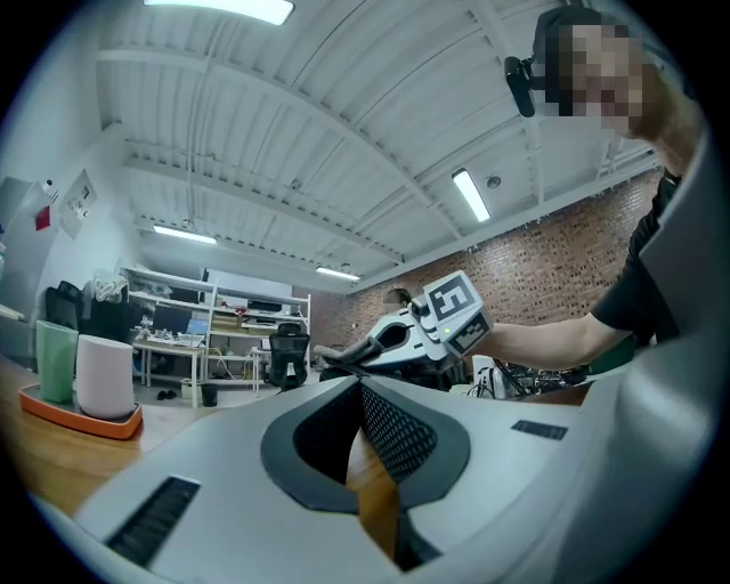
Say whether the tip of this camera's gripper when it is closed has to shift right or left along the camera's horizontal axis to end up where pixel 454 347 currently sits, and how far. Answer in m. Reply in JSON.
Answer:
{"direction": "right", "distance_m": 0.092}

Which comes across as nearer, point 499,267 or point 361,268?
point 499,267

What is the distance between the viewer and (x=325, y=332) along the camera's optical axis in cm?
611.9

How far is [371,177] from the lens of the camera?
2.04m

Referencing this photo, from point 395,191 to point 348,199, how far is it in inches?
27.62

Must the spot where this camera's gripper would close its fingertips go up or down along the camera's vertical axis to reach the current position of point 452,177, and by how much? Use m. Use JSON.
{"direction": "up", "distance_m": 1.325}

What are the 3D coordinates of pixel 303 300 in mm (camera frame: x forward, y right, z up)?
(3580, -1291, -224)

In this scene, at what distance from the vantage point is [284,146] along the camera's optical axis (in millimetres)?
1492

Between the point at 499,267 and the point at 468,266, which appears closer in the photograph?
the point at 499,267

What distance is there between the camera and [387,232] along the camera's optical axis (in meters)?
3.27

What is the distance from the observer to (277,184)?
1.98 metres

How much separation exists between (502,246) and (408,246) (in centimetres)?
195.0

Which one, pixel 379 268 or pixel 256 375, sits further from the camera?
pixel 379 268

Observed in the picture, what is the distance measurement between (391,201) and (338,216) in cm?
92.0

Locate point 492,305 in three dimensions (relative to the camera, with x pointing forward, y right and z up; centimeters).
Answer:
(257.4, 221.2, -25.9)

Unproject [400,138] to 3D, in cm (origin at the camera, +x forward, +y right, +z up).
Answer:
(152.9, 40.9, 169.0)

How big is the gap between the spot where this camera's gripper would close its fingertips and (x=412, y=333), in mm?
128

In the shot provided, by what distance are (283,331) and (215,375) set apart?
1997 millimetres

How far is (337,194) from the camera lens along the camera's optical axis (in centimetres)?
230.0

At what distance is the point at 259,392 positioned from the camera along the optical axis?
236.7 centimetres

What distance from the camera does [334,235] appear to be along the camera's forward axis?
2.97 m

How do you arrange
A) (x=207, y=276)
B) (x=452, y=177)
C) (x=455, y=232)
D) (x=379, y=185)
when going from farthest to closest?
1. (x=207, y=276)
2. (x=455, y=232)
3. (x=379, y=185)
4. (x=452, y=177)

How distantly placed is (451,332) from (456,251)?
3571mm

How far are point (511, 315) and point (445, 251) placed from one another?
69.15 inches

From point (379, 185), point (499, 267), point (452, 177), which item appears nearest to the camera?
point (452, 177)

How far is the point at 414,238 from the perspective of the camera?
11.601 ft

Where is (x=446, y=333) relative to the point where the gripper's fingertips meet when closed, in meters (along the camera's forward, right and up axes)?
(0.058, 0.079, 0.008)
